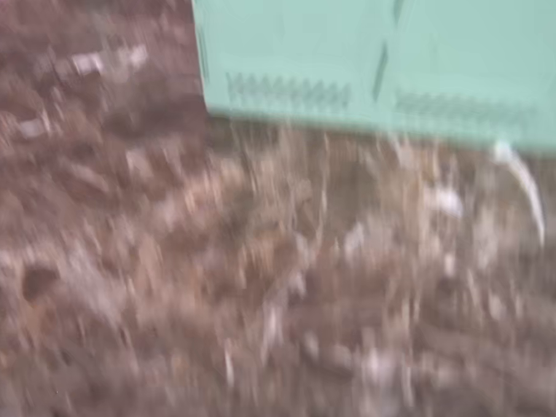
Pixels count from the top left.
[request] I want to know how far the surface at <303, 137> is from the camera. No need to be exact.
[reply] 8 inches.
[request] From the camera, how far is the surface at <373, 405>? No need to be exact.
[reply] 5 inches.
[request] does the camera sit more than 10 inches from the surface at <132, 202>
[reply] No.
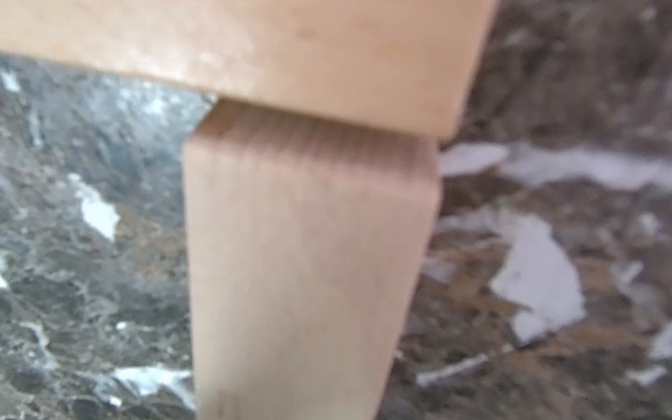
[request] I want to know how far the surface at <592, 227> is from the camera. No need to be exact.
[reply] 3 inches.
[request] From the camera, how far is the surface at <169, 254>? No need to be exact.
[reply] 3 inches.
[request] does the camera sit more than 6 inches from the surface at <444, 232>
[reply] No.
